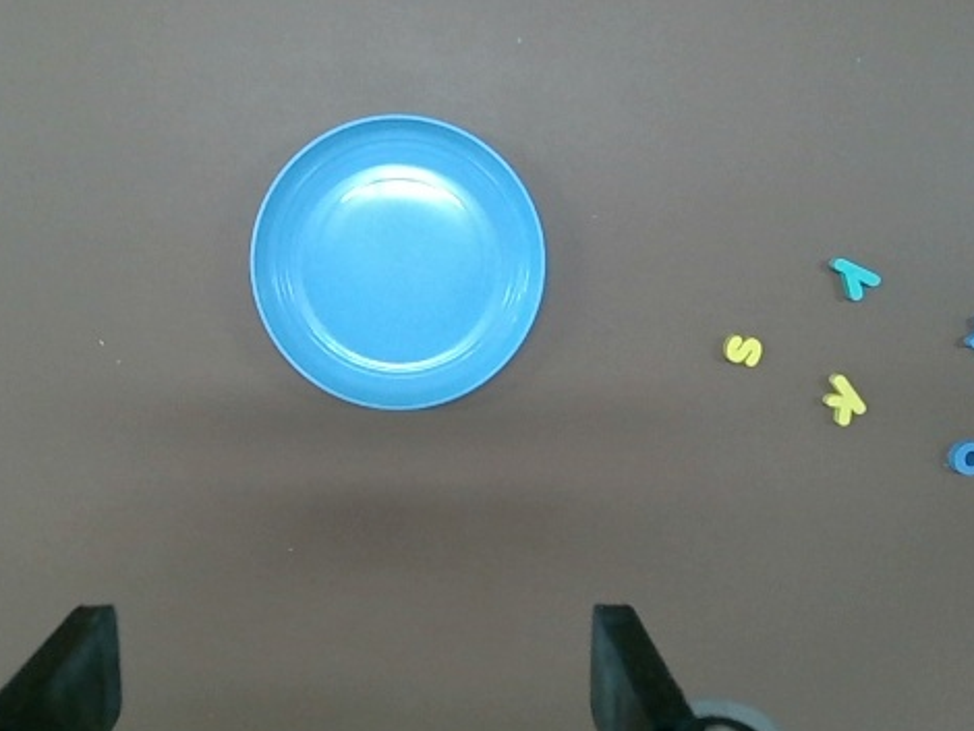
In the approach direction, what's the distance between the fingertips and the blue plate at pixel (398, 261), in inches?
15.7 inches

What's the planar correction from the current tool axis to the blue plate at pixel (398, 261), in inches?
0.1 inches to the right and 2.7 inches up

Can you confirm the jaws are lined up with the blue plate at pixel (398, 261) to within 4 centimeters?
Nope

